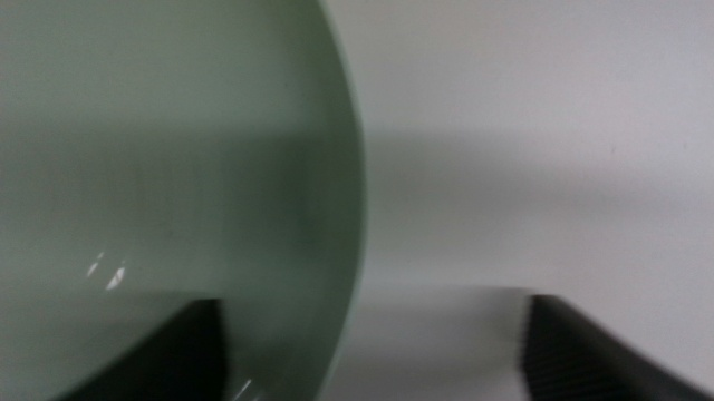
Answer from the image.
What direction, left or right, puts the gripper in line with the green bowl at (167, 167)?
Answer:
left
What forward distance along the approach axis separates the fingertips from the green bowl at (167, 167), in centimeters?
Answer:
1.9
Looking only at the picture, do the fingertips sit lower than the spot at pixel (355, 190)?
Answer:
yes
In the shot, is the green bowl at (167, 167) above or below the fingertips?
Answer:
above
